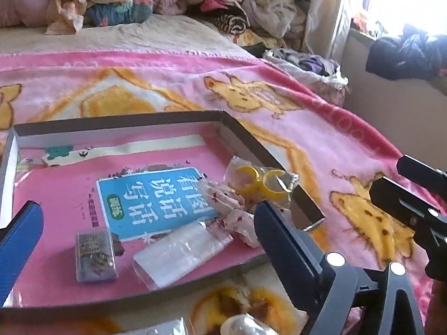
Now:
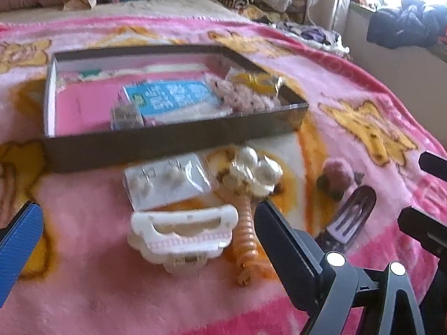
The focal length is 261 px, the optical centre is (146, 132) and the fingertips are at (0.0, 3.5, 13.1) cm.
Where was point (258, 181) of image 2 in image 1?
out of view
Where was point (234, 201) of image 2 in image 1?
out of view
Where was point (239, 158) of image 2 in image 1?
[232, 329]
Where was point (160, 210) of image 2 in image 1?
out of view
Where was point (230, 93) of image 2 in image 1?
[232, 209]
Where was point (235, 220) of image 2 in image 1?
out of view
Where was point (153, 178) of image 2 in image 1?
out of view
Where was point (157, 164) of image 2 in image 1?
[132, 333]
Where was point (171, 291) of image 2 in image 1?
out of view
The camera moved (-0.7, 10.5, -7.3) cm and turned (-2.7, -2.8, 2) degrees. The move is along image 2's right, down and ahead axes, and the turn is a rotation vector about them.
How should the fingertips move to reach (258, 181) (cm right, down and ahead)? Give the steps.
Same point in image 1: out of view, so can't triangulate
Depth by eye ≈ 19.3 cm
Right of the camera ≈ 9.0 cm
Down from the camera ≈ 3.9 cm
From the fingertips = (right, down, depth) − fingertips = (9.0, 3.9, 19.3) − (0.0, 3.5, 13.1) = (9.0, 0.4, 6.2) cm
Would the fingertips close on that exact spot? no
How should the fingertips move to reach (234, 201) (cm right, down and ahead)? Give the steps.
Same point in image 1: out of view, so can't triangulate
Depth by eye ≈ 19.7 cm
Right of the camera ≈ 7.1 cm
Down from the camera ≈ 5.5 cm
From the fingertips = (right, down, depth) − fingertips = (7.1, 5.5, 19.7) − (0.0, 3.5, 13.1) = (7.1, 2.0, 6.6) cm
Would the fingertips close on that exact spot? no
